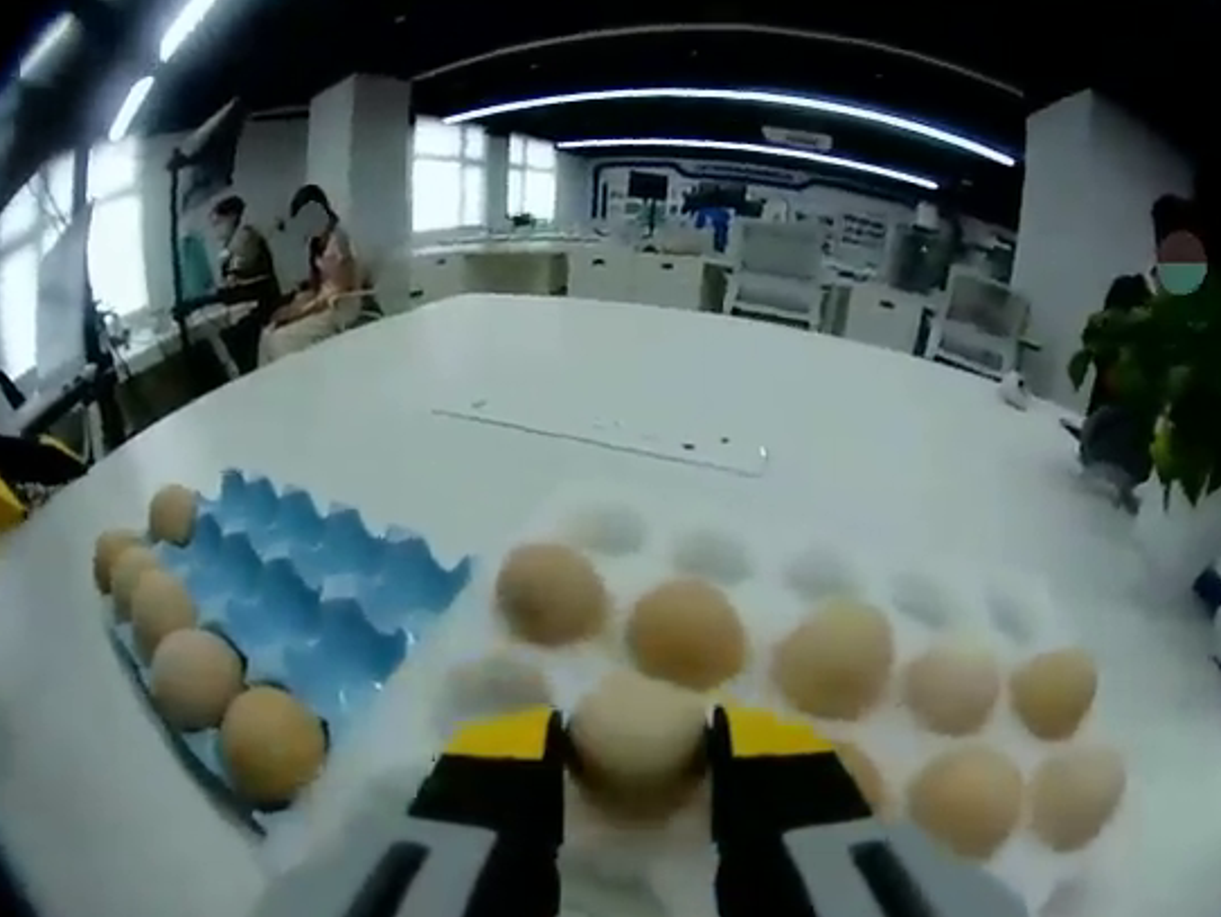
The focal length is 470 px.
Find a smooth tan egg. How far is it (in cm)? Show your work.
Pixel: (550, 591)
Endpoints: (496, 594), (607, 594)
Span in the image = 607 - 496 = 111 px
True span: about 4.1 cm
Depth = focal length * true span / span in the image = 470 * 4.1 / 111 = 17.4 cm
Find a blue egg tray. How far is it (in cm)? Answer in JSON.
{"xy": [321, 598], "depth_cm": 16.6}
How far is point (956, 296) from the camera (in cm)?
188.4
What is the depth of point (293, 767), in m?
0.09
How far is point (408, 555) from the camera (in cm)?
19.9
